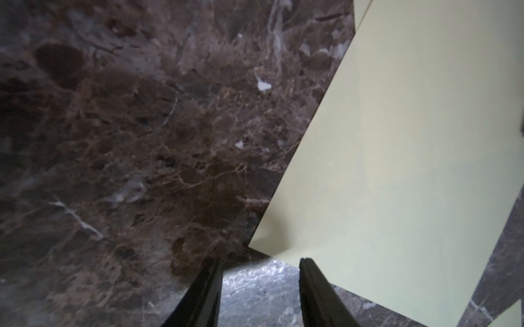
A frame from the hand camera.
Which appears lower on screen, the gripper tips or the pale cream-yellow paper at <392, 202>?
the gripper tips
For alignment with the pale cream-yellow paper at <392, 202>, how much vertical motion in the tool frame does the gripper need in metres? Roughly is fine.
up by 0.01 m
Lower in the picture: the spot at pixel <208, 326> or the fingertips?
the spot at pixel <208, 326>
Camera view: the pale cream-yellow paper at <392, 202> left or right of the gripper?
right
